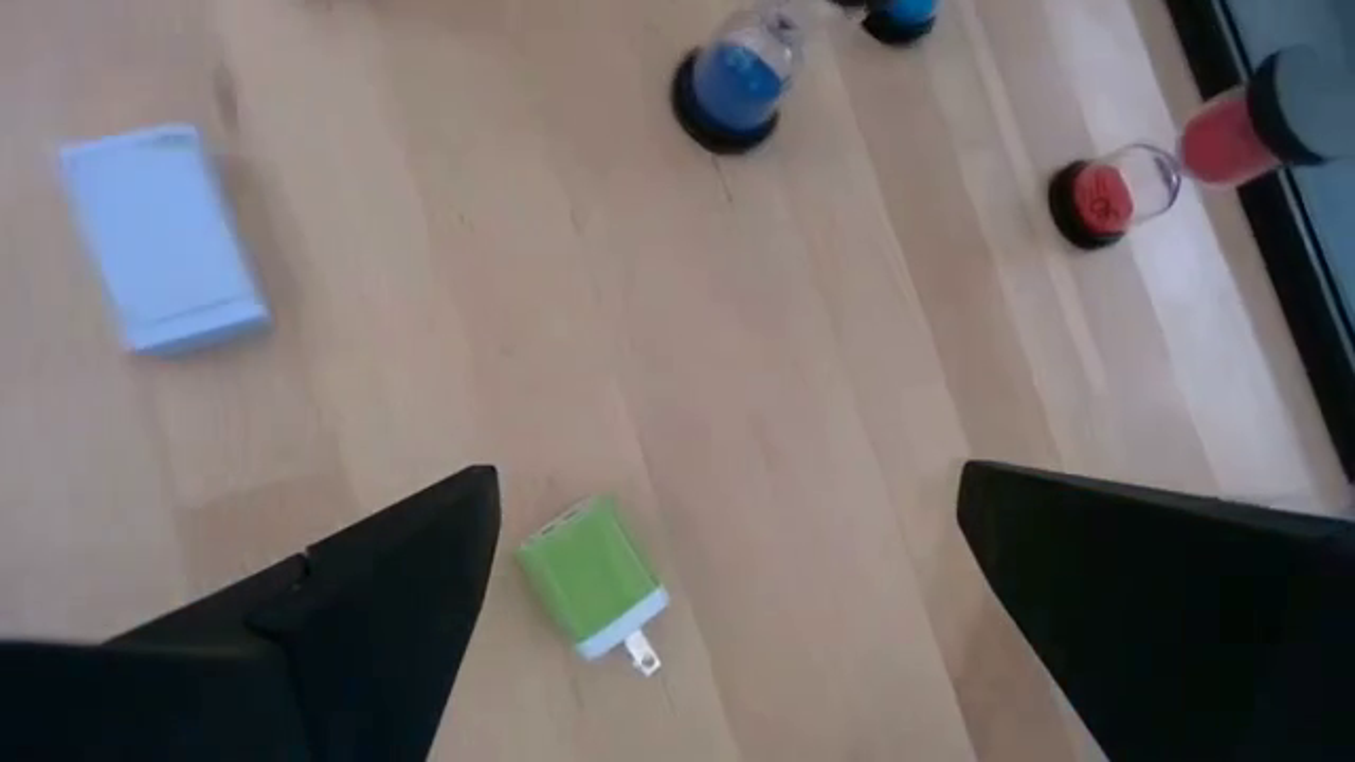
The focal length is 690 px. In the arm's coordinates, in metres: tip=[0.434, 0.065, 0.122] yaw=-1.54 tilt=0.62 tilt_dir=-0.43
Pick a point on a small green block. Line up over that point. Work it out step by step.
Small green block: at (587, 576)
Spot straight below the gripper: (602, 503)
Offset right in the picture ≈ -0.005 m
Offset up in the picture ≈ -0.022 m
Picture right, in the arm's axes = (cos(yaw), sin(yaw)) = (cos(-1.54), sin(-1.54)) = (0.031, -1.000)
Picture up, in the arm's axes = (-sin(yaw), cos(yaw)) = (1.000, 0.031)
Move = offset right * picture right + offset up * picture up = -0.005 * (0.031, -1.000) + (-0.022) * (1.000, 0.031) = (-0.022, 0.004) m
New position = tip + move = (0.434, 0.065) + (-0.022, 0.004) = (0.412, 0.069) m
Length of the move = sqrt((-0.022)^2 + 0.004^2) = 0.022 m
Lined up before moving (within 0.02 m)? 0.022 >= 0.02, so no
